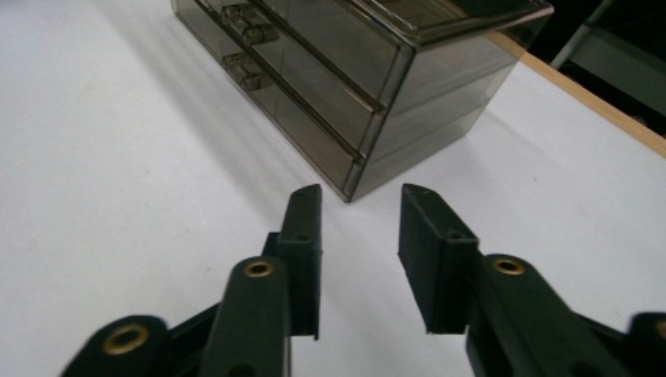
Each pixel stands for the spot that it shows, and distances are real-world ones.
| range point (429,362) to point (478,266) | 4.5 in |
| point (98,162) minus point (429,362) depth | 1.1 in |
| point (413,354) z-depth | 6.4 in |
| distant one of point (84,300), point (255,354) | point (84,300) |
| point (478,266) depth | 2.8 in |
